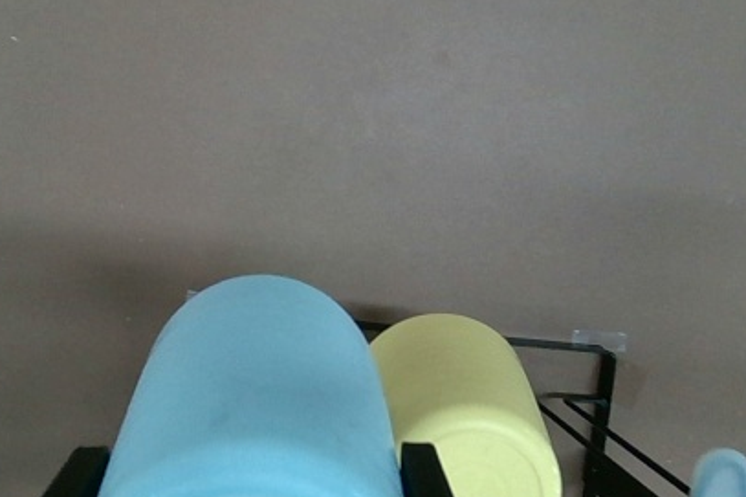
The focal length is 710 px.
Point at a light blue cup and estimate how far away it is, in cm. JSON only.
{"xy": [250, 472], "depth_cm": 11.9}
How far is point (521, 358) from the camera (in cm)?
38.9
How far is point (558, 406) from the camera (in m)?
0.391
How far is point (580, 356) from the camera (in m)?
0.390
